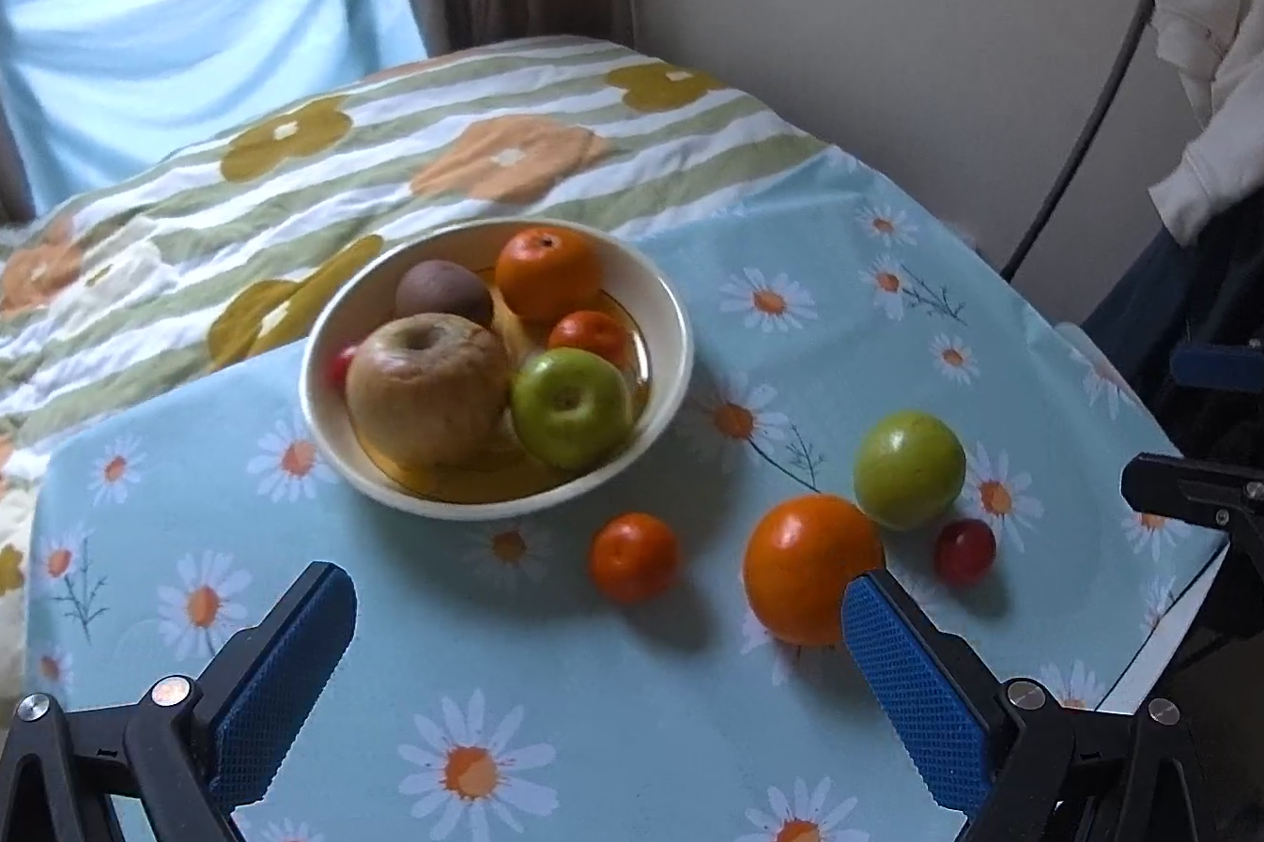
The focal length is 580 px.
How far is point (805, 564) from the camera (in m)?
0.192
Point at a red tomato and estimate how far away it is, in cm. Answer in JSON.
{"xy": [963, 547], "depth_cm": 21.8}
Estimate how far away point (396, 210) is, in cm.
71.3
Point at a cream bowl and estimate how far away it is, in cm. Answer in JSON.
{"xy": [362, 305], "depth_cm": 30.8}
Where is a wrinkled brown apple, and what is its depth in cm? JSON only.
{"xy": [425, 386], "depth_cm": 21.7}
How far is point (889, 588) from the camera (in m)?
0.096
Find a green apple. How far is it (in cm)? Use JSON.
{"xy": [571, 403], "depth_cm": 23.4}
